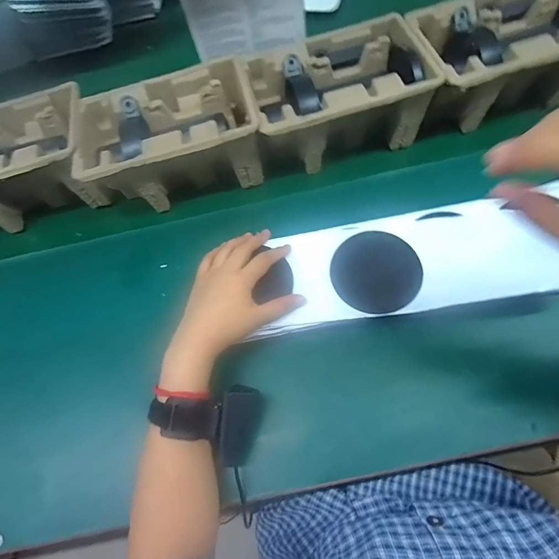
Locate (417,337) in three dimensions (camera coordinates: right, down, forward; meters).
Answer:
(0.168, 0.070, 0.433)

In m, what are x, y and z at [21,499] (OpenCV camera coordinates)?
(-0.276, 0.236, 0.383)

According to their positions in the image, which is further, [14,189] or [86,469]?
[14,189]

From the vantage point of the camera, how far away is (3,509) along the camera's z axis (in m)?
0.38

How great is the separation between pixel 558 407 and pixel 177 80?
23.18 inches

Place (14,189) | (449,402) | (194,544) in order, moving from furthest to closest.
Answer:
(14,189) → (449,402) → (194,544)

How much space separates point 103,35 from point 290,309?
655 mm

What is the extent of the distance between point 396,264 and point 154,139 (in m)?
0.31

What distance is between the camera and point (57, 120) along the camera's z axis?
0.47 metres

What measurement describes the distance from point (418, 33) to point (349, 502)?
0.59 meters

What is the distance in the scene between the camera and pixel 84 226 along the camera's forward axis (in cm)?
51.9

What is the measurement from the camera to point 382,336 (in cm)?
43.8

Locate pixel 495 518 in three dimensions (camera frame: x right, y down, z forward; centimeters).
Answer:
(17.6, 19.5, 29.1)

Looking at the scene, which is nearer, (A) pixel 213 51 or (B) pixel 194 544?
(B) pixel 194 544

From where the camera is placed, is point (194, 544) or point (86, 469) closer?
point (194, 544)

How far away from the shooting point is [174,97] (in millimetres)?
492

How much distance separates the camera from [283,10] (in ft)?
1.51

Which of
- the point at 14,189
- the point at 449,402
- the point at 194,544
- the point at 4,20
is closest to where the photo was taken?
the point at 194,544

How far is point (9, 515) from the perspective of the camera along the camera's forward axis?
373 mm

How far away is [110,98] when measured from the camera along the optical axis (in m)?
0.47

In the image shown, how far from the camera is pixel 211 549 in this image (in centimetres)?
31.7

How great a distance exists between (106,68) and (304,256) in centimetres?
69.1

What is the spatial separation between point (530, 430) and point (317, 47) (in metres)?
0.52
